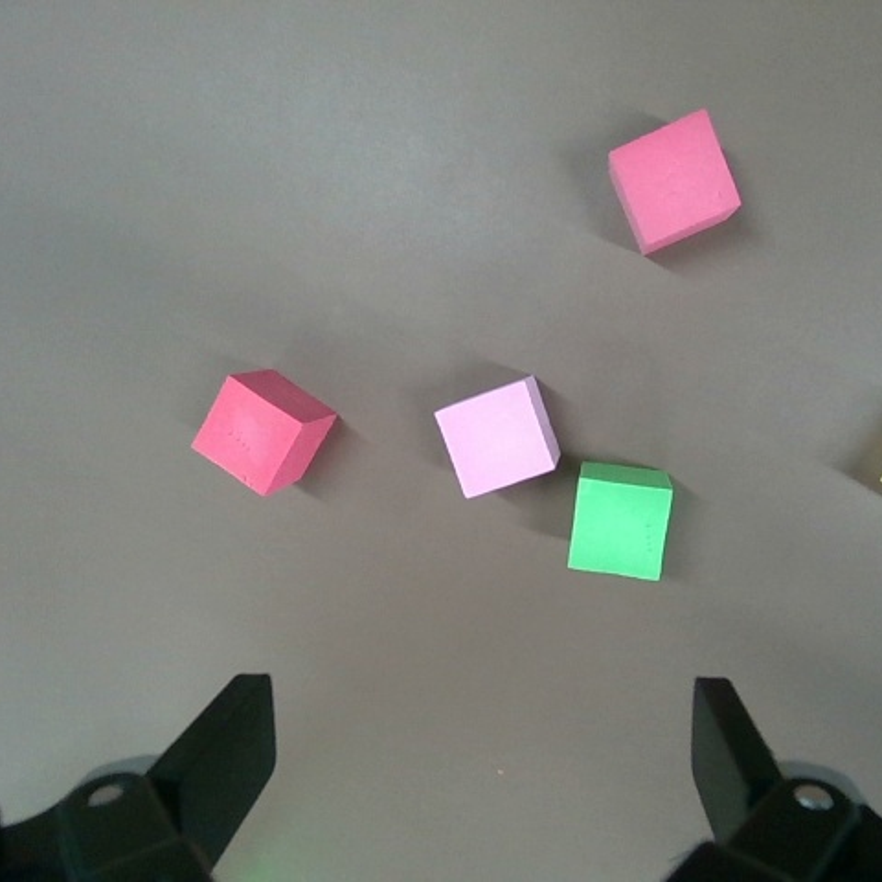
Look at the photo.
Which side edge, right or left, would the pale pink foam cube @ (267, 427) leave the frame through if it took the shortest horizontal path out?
Left
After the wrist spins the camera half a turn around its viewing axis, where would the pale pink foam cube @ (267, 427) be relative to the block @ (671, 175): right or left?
Right
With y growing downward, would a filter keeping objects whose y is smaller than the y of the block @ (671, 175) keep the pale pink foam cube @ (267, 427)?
No
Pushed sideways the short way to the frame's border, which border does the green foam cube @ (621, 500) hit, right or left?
Right
